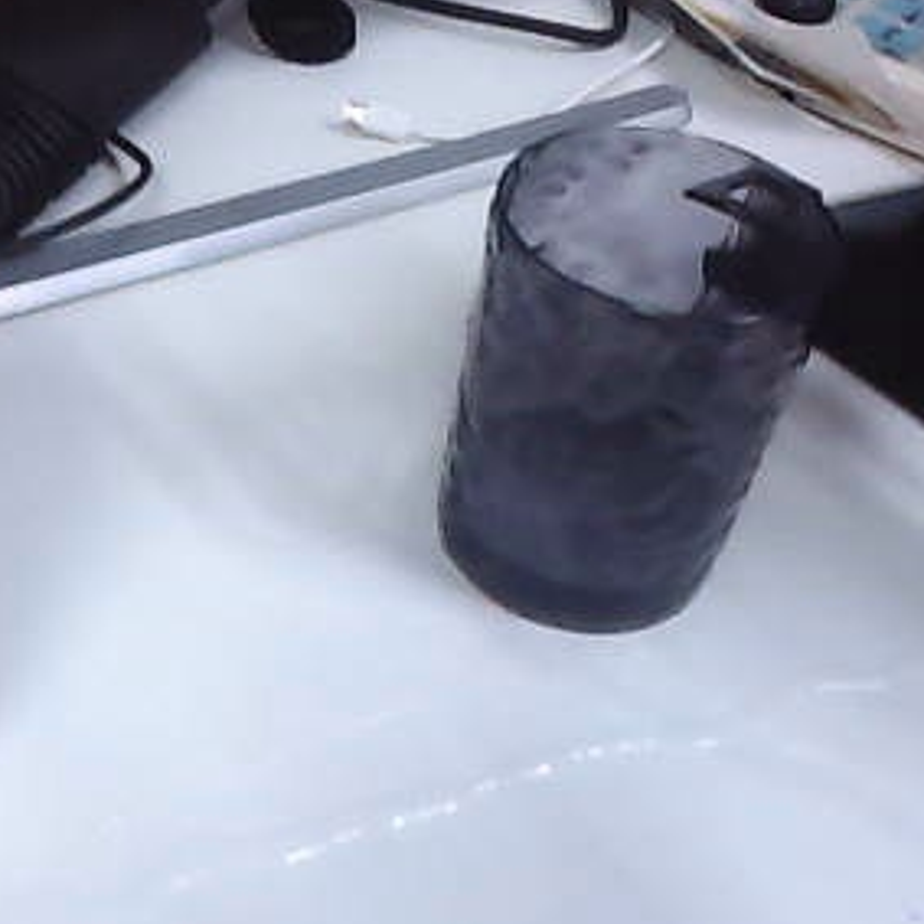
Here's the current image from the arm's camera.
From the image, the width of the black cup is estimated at 69 mm.
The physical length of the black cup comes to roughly 119 mm.
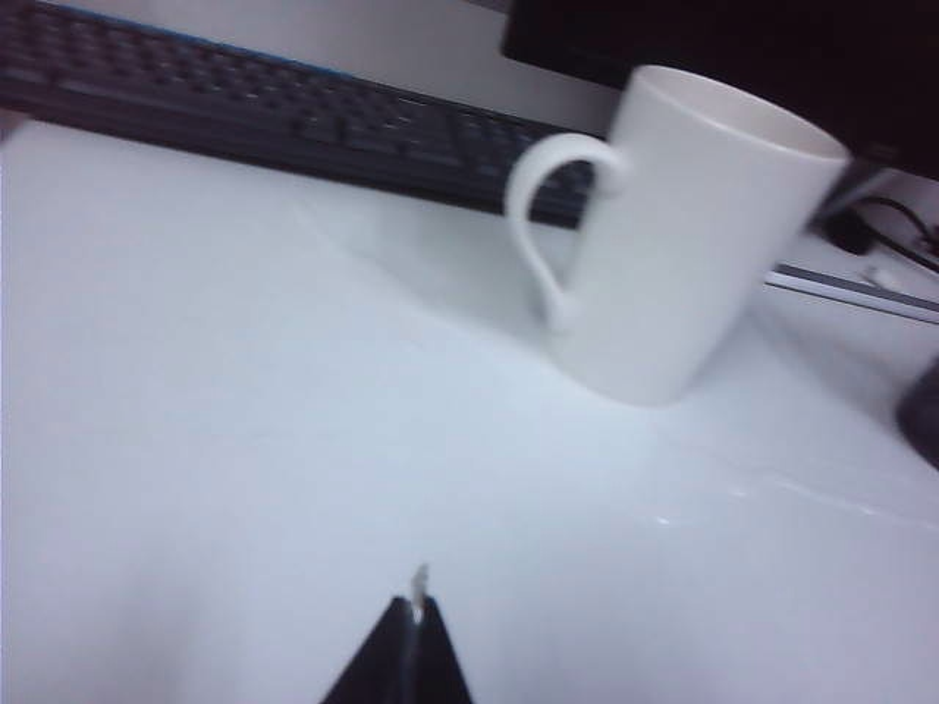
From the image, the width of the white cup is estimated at 101 mm.
